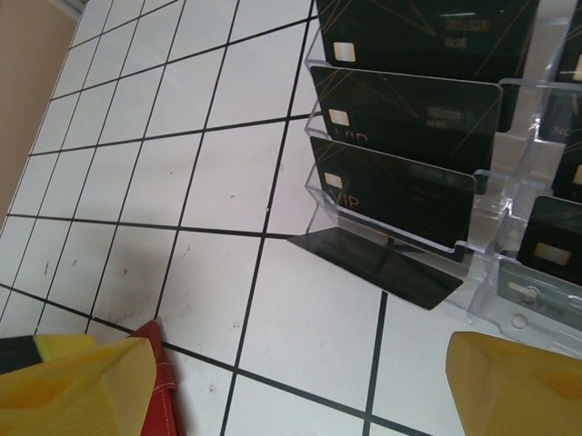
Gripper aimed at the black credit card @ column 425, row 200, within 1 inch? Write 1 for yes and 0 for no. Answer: 0
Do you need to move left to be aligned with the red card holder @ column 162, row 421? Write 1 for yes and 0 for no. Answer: 1
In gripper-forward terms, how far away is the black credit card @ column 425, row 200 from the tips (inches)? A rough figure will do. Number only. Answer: 3
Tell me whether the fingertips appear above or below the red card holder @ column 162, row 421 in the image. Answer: above
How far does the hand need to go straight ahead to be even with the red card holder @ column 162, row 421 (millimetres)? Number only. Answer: 102
